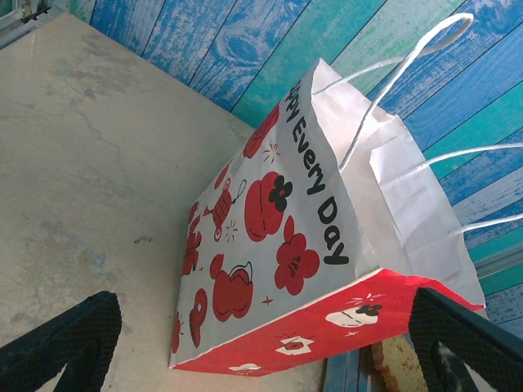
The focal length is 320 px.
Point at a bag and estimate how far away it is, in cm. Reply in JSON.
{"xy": [311, 253], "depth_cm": 19.6}
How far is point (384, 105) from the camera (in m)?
0.614
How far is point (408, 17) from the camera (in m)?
0.505
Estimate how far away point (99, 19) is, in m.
0.540
